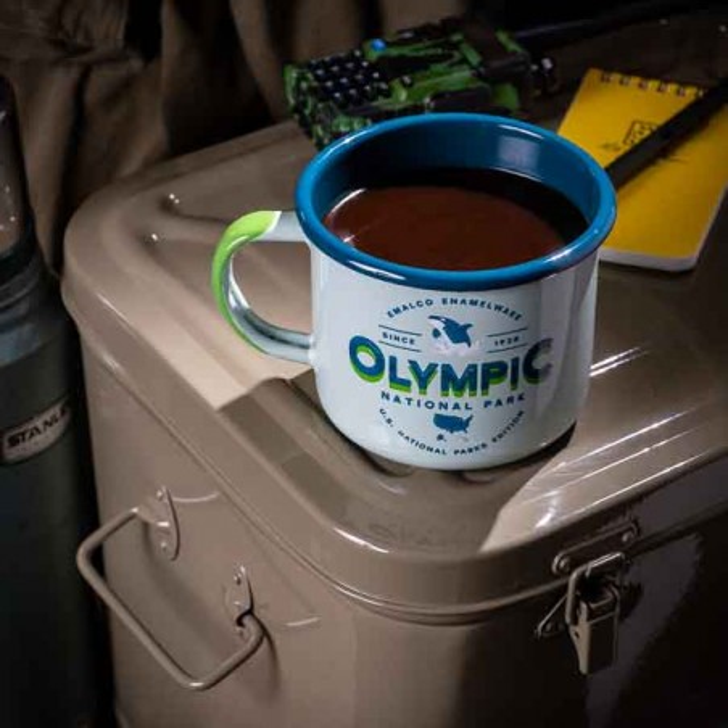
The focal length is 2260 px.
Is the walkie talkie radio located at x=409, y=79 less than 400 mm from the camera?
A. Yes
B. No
B.
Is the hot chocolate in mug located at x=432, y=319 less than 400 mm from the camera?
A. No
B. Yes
A.
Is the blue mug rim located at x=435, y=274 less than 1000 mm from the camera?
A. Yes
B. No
A.
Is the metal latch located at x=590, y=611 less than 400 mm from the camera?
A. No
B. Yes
A.
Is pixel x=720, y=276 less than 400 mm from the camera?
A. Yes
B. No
B.
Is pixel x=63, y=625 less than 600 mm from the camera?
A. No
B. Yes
A.
